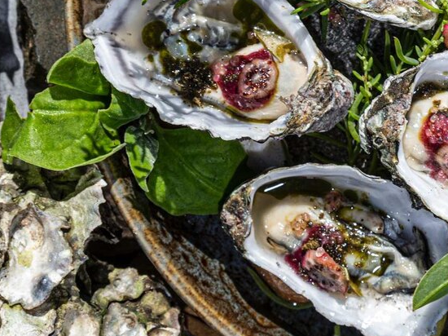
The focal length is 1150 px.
**What depth does the camera see the barnacle-encrusted shell at <212, 118> at in centimeters? Number only.**
37.8

